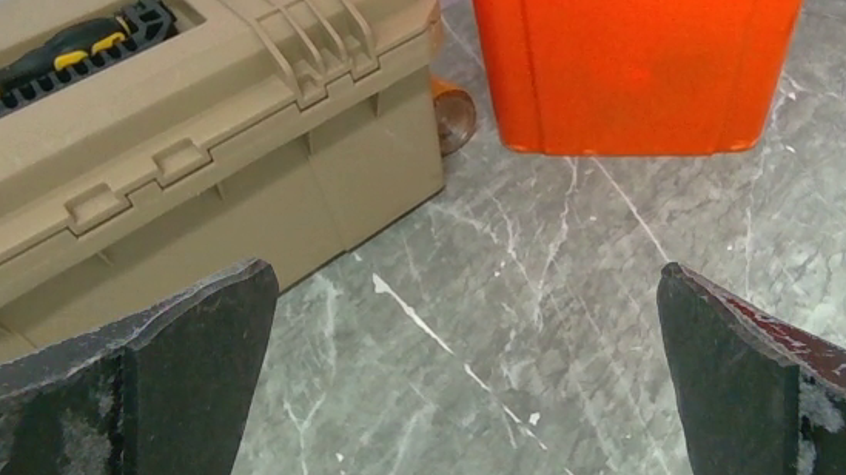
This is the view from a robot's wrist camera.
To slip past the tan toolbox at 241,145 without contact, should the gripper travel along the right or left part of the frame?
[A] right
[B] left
[A] right
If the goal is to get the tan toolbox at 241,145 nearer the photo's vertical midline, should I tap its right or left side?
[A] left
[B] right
[A] left
